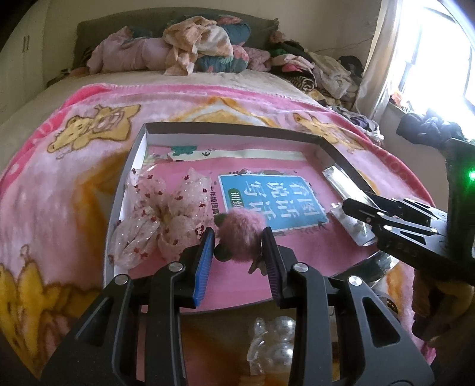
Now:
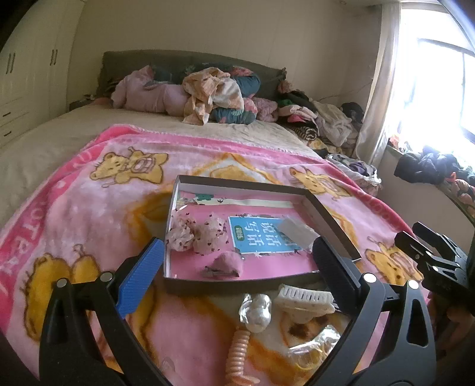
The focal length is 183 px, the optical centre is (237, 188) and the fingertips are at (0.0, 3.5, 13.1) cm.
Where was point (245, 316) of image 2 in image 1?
[257, 363]
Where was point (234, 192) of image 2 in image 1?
[226, 140]
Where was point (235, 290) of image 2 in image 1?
[236, 311]
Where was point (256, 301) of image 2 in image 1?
[275, 331]
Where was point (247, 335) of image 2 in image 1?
[261, 379]
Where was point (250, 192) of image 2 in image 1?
[247, 140]
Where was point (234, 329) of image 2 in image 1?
[239, 372]
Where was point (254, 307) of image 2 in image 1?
[272, 343]
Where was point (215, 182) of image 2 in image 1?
[198, 128]
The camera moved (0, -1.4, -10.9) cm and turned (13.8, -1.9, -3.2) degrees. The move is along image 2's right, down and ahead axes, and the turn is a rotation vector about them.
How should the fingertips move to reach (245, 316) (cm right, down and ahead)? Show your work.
In image 1: (257, 363)
Lens distortion: too large to triangulate
Depth by eye ≈ 15.2 cm
Right of the camera ≈ 0.8 cm
Down from the camera ≈ 12.9 cm
From the fingertips = (right, down, depth) − fingertips = (0.8, 12.9, 15.2) − (0.0, 3.5, 13.1) = (0.8, 9.4, 2.1) cm
Would closing now pinch that exact spot? no
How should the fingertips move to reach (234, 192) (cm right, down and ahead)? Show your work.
In image 1: (226, 140)
Lens distortion: small
With the camera's turn undone = (226, 140) rotated by (-13.8, 1.9, 3.2) degrees = (234, 185)
Disparity in y = 185 − 192 = -7 px, too small to triangulate
Depth by eye ≈ 38.5 cm
Right of the camera ≈ -0.4 cm
Down from the camera ≈ 0.8 cm
From the fingertips = (right, down, depth) − fingertips = (-0.4, 0.8, 38.5) − (0.0, 3.5, 13.1) = (-0.4, -2.7, 25.4) cm
Would closing now pinch that exact spot? no
